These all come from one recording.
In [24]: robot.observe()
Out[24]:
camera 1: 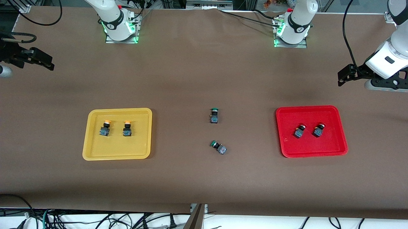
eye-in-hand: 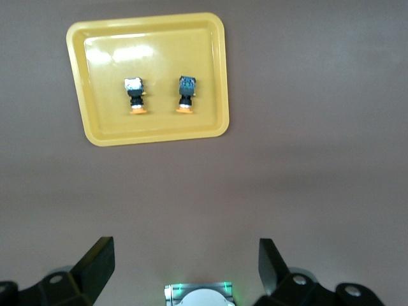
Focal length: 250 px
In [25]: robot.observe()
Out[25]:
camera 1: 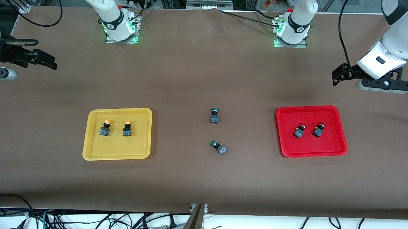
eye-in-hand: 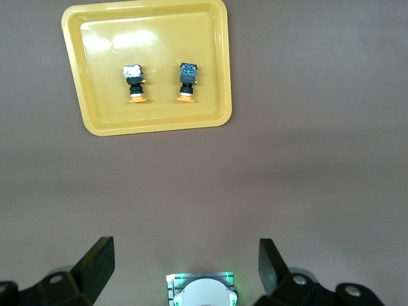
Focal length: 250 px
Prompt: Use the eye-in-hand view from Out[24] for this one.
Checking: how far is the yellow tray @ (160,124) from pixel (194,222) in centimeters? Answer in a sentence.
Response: The segment joining the yellow tray @ (160,124) and pixel (194,222) has a length of 27.4 centimetres.

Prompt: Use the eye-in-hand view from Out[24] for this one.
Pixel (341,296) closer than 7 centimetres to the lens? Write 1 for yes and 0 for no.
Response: 0

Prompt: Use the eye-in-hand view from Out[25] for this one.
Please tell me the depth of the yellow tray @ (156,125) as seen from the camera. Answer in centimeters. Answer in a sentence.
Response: The range from the camera to the yellow tray @ (156,125) is 56.0 centimetres.

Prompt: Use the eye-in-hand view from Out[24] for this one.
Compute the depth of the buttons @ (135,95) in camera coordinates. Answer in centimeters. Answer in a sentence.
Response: The camera's distance to the buttons @ (135,95) comes out to 54.3 centimetres.

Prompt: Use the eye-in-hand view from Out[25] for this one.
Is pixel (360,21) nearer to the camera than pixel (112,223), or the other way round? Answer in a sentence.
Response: For pixel (112,223) versus pixel (360,21), closer to the camera is pixel (360,21).

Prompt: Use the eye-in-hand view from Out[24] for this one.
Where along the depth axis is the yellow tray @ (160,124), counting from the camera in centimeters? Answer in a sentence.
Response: Seen from the camera, the yellow tray @ (160,124) lies at a depth of 59.5 centimetres.

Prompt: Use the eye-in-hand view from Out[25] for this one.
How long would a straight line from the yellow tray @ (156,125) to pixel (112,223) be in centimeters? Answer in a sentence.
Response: The straight-line distance between the yellow tray @ (156,125) and pixel (112,223) is 30.4 centimetres.

